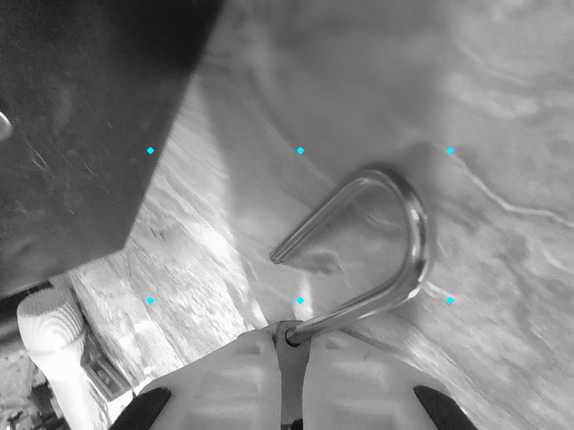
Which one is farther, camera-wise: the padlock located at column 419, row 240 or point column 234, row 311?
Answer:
Point column 234, row 311.
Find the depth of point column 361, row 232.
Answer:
Roughly 77 mm.
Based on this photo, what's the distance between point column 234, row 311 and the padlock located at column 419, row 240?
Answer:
Roughly 80 mm.
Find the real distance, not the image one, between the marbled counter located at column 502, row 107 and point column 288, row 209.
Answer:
Roughly 52 mm.
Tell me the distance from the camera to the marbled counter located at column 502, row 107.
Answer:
Roughly 52 mm.
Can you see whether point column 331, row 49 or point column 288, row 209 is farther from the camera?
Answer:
Point column 288, row 209.
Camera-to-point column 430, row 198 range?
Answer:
Roughly 64 mm.
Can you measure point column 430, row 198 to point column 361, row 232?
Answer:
Roughly 18 mm.
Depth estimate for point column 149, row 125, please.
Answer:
Roughly 107 mm.
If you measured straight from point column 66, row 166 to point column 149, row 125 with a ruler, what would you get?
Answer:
Roughly 26 mm.
